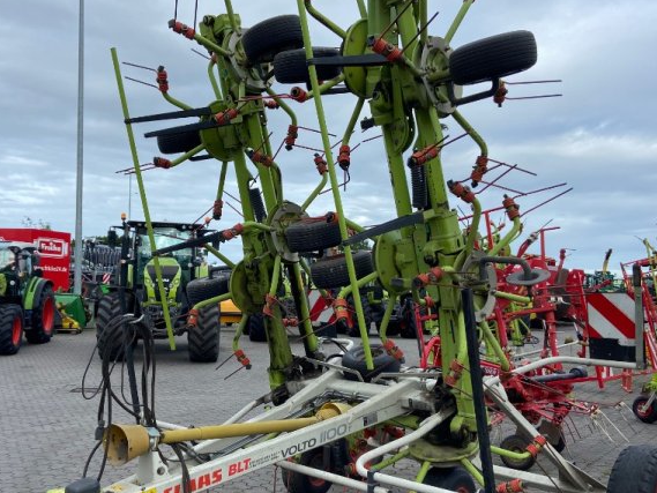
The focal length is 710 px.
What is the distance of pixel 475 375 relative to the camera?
3560 millimetres

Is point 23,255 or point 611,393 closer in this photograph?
point 611,393

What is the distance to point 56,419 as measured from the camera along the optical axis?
25.4 ft

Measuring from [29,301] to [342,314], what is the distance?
12.4 meters

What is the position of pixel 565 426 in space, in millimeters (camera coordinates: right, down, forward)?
(2625, 2005, 7975)

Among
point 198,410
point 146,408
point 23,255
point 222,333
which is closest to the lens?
point 146,408

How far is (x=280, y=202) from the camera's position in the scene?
15.6 feet

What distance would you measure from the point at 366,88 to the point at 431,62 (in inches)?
15.5

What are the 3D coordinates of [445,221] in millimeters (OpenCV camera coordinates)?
(669, -144, 4166)

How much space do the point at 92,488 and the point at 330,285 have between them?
6.74 ft

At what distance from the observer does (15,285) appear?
1429 centimetres

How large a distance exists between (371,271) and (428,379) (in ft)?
2.67

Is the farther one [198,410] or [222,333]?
[222,333]

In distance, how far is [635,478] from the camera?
13.1ft

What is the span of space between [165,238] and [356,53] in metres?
10.6

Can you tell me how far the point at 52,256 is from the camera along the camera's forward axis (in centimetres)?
2245

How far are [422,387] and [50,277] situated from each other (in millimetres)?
20427

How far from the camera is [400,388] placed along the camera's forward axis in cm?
420

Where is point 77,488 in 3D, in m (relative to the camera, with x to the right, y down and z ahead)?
(-1.01, 0.98, 2.77)

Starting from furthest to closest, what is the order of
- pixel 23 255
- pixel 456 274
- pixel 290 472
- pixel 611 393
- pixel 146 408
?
pixel 23 255 → pixel 611 393 → pixel 290 472 → pixel 456 274 → pixel 146 408

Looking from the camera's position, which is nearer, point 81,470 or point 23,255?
point 81,470

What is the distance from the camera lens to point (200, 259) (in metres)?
14.8

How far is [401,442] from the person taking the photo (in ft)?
12.2
